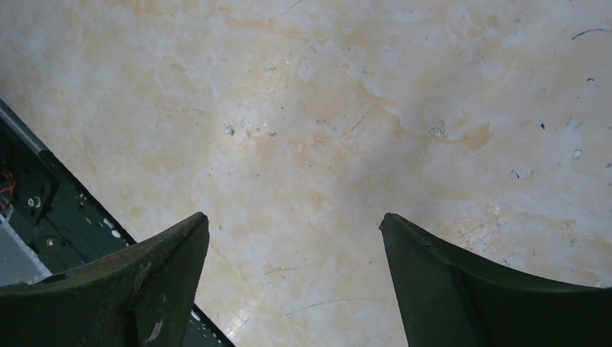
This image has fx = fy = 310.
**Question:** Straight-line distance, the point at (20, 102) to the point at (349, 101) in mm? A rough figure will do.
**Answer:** ~406 millimeters.

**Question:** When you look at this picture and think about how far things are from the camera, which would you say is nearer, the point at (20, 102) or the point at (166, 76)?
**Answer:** The point at (166, 76).

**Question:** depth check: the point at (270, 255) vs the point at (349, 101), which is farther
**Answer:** The point at (270, 255).

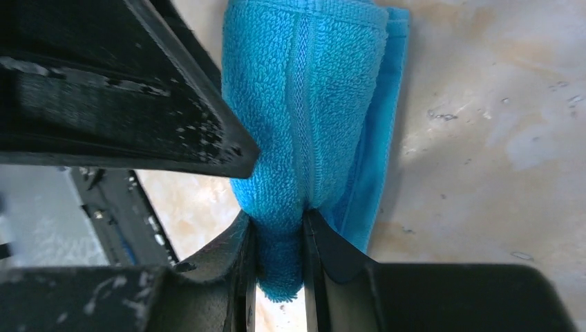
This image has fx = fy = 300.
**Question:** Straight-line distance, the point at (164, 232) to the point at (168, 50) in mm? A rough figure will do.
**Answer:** ~217 millimeters.

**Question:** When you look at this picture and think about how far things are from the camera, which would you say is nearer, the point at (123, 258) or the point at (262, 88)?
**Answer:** The point at (262, 88).

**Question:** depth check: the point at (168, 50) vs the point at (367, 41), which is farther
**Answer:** The point at (367, 41).

